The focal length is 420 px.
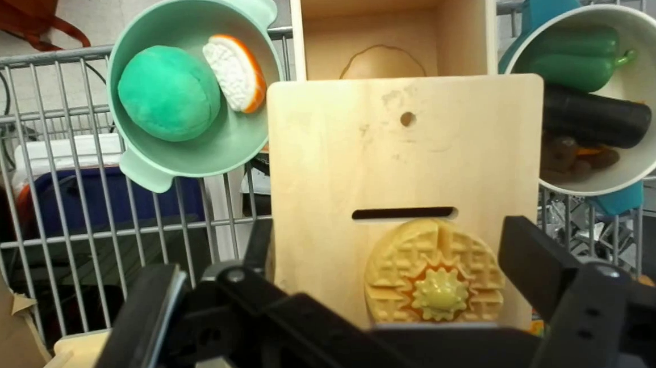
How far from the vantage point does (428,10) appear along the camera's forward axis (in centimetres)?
30.6

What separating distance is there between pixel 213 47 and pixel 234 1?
0.037m

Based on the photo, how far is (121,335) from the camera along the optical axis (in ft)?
0.290

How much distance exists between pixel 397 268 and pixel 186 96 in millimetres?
167

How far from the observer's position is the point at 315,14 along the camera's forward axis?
0.290m

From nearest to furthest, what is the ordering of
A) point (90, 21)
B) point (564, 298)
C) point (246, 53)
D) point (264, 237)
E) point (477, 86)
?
point (564, 298) → point (264, 237) → point (477, 86) → point (246, 53) → point (90, 21)

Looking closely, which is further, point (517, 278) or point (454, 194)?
point (454, 194)

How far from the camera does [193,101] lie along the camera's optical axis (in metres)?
0.266

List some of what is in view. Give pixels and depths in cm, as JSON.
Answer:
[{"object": "green bowl", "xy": [230, 139], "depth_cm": 31.0}, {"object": "yellow waffle-like toy", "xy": [395, 269], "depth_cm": 21.7}, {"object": "wooden box", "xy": [326, 156], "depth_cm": 22.7}, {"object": "mint-green plush ball", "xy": [170, 93], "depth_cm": 25.9}]

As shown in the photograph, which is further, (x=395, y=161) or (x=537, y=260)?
(x=395, y=161)

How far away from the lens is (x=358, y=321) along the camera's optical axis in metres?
0.243

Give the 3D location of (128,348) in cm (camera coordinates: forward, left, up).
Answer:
(8.5, 4.2, -3.4)

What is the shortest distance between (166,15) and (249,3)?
58mm

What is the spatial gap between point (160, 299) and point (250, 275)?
0.024 m

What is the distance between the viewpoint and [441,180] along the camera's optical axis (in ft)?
0.762

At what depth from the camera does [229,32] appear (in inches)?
11.50

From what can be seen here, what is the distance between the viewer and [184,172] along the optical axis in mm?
281

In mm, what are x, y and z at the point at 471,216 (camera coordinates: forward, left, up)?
(236, -80, -19)
